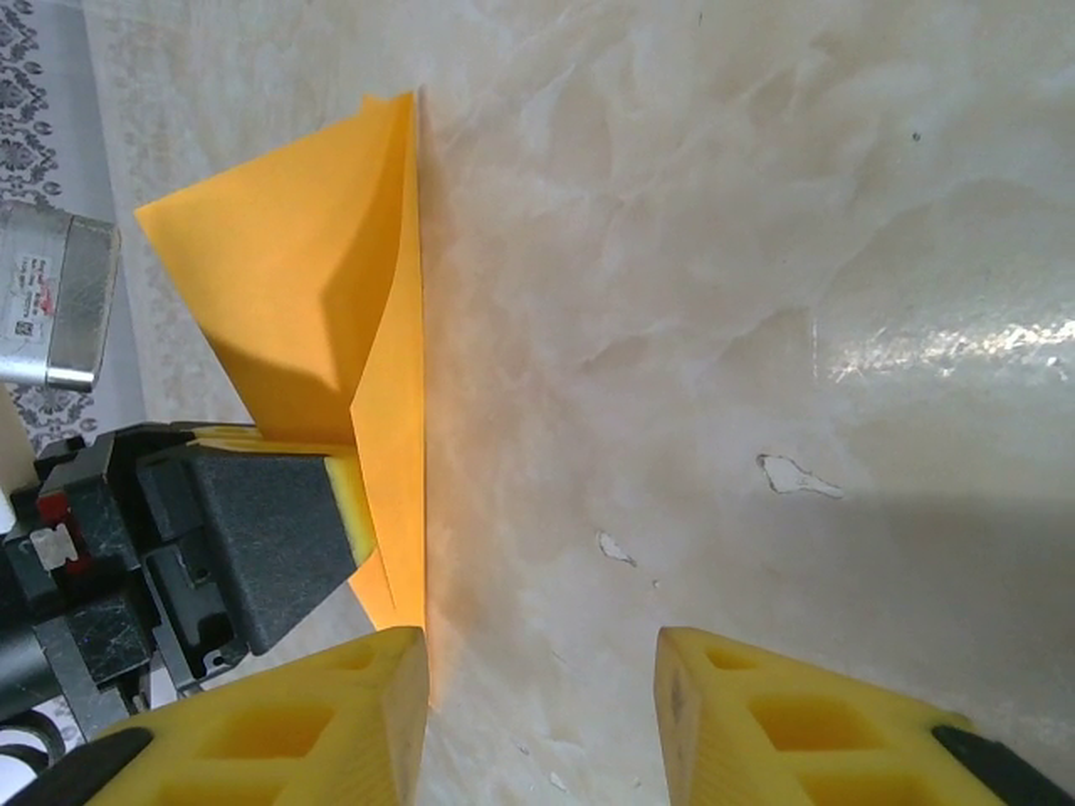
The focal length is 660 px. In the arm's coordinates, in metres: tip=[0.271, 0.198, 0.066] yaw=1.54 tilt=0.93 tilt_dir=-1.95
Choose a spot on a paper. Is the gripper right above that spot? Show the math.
Paper: at (341, 261)
Going straight down, the gripper lands at: (767, 560)
Gap right in the picture ≈ -0.131 m
Gap up in the picture ≈ 0.061 m
Picture right, in the arm's axes = (cos(yaw), sin(yaw)) = (cos(1.54), sin(1.54)) = (0.031, 1.000)
Picture up, in the arm's axes = (-sin(yaw), cos(yaw)) = (-1.000, 0.031)
Move = gap right * picture right + gap up * picture up = -0.131 * (0.031, 1.000) + 0.061 * (-1.000, 0.031) = (-0.065, -0.129) m
Target = tip + move = (0.271, 0.198) + (-0.065, -0.129) = (0.206, 0.069) m
Length of the move = sqrt((-0.065)^2 + (-0.129)^2) = 0.144 m
Lined up (within 0.02 m)? 0.144 >= 0.02, so no
